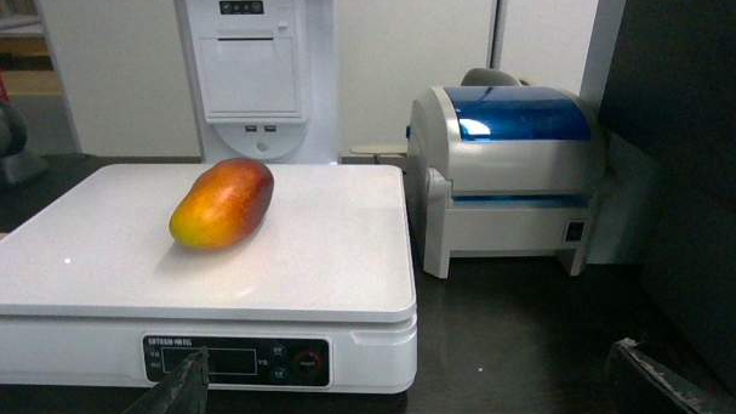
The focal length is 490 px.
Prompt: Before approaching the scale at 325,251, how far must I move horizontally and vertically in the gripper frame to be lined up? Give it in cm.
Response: left 3.8 centimetres / down 12.8 centimetres

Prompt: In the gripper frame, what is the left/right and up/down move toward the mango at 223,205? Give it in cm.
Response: left 11.5 centimetres / down 8.5 centimetres

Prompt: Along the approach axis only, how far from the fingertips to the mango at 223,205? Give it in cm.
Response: approx. 26.7 centimetres

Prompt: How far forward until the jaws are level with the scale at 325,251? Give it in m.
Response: approx. 0.272 metres

